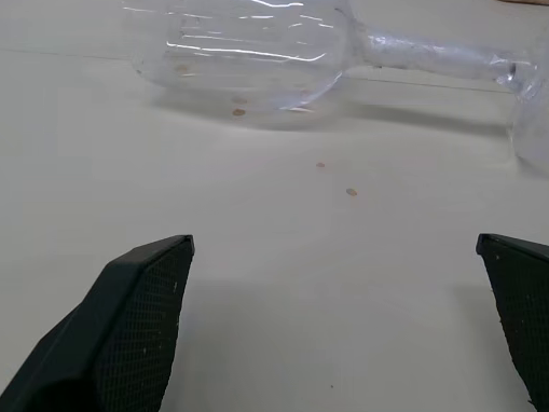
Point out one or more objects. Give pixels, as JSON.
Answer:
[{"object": "glass", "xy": [278, 30]}]

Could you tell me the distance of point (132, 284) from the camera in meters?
0.070

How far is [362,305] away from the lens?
0.392ft

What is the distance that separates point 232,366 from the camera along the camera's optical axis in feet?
0.327

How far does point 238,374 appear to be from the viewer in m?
0.099

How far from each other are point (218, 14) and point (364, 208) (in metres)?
0.100

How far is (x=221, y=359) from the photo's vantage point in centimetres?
10.0

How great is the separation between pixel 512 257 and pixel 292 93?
0.421 ft

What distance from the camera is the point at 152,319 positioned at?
0.076m

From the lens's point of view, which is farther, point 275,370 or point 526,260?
point 275,370

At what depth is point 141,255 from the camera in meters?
0.081

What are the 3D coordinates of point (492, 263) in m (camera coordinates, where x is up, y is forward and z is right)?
(-0.013, 0.094, 0.050)

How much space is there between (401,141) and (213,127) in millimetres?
87

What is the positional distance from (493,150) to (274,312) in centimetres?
13.4

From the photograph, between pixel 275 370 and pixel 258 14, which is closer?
pixel 275 370

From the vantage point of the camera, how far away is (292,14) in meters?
0.172

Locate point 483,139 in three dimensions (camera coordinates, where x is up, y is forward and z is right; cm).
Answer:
(3.1, 19.1, 9.8)
